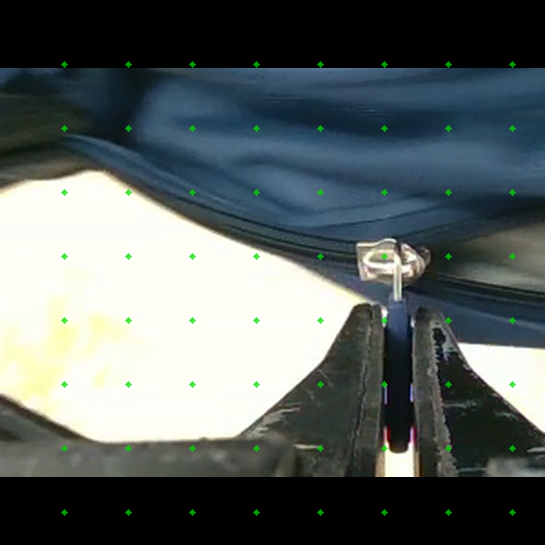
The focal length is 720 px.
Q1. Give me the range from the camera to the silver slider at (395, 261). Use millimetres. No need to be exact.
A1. 130 millimetres

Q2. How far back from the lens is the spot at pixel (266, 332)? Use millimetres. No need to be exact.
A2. 302 millimetres

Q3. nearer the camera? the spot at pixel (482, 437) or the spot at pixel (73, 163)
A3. the spot at pixel (482, 437)

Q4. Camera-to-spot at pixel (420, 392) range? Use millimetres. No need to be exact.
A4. 96 millimetres

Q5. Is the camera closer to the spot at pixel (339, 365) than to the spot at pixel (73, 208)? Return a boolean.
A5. true

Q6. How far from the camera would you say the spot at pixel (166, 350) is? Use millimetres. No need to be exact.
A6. 332 millimetres

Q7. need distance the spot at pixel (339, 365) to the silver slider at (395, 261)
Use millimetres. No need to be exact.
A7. 29 millimetres

